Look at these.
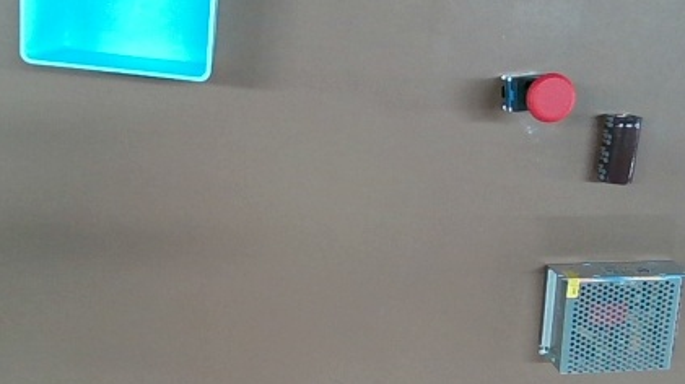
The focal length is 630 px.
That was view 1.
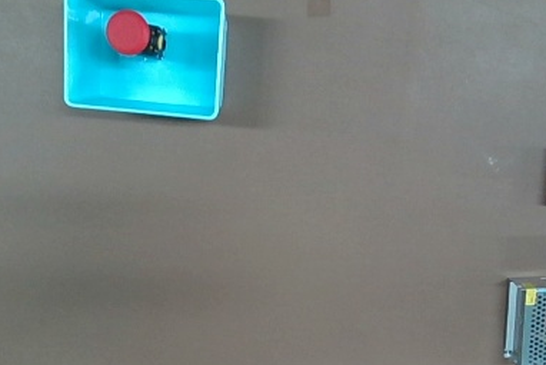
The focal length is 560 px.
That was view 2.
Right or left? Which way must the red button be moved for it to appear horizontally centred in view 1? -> left
